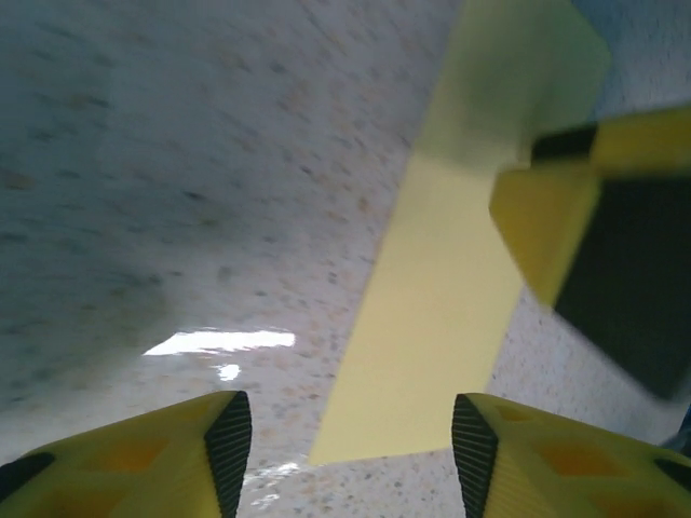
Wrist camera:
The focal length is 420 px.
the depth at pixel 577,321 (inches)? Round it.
Roughly 4in from the viewpoint.

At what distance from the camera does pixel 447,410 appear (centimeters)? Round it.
Depth: 20cm.

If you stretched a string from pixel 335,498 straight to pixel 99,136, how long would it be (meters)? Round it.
They're about 0.15m apart.

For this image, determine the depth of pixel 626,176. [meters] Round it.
0.09m from the camera.

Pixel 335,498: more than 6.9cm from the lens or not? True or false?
True.

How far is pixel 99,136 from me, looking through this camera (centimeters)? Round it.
Around 9cm.

